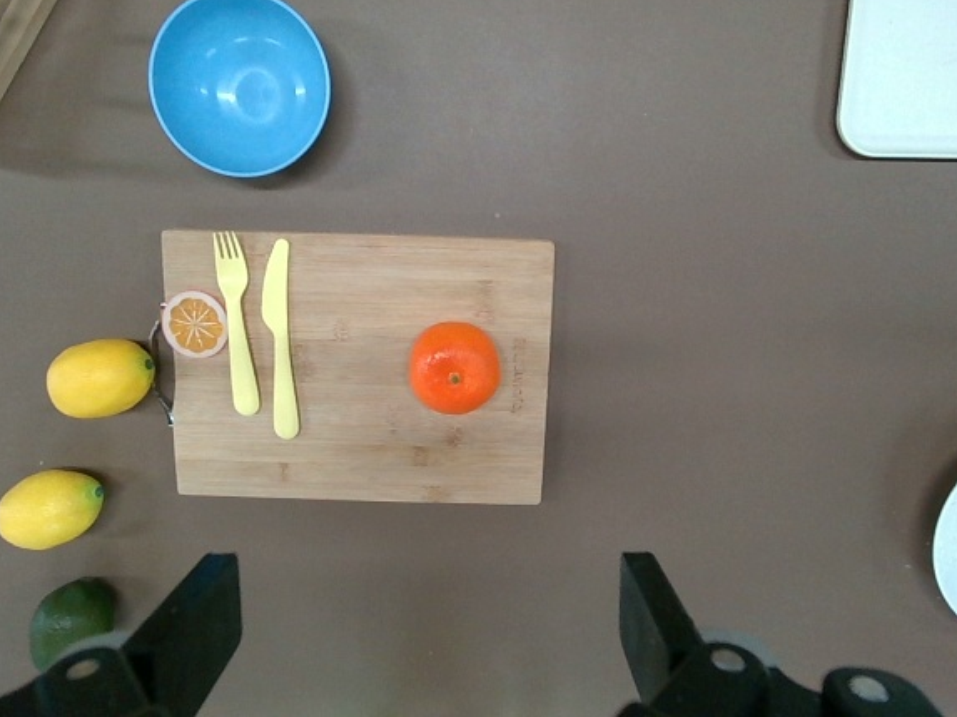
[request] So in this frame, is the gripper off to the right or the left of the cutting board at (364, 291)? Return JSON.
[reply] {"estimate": "right"}
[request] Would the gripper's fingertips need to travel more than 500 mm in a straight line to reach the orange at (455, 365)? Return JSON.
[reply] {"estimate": false}
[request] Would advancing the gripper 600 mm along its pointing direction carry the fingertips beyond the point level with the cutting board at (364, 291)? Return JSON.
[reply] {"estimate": true}
